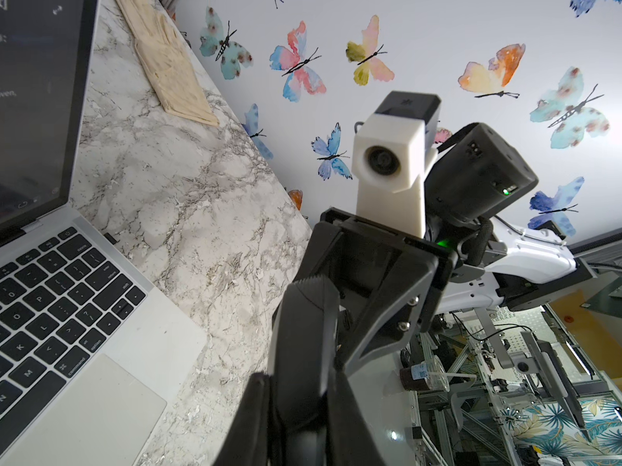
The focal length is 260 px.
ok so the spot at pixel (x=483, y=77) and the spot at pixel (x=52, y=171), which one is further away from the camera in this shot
The spot at pixel (x=483, y=77)

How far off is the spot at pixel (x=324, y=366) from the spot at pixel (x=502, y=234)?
33.3 centimetres

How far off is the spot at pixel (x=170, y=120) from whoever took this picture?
45.7 centimetres

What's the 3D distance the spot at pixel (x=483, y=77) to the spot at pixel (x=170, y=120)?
66.1 centimetres

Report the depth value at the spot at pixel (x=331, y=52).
62.7 centimetres

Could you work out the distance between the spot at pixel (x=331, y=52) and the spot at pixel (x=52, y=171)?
60.4 centimetres

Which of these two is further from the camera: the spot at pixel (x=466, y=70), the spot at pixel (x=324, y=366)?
The spot at pixel (x=466, y=70)

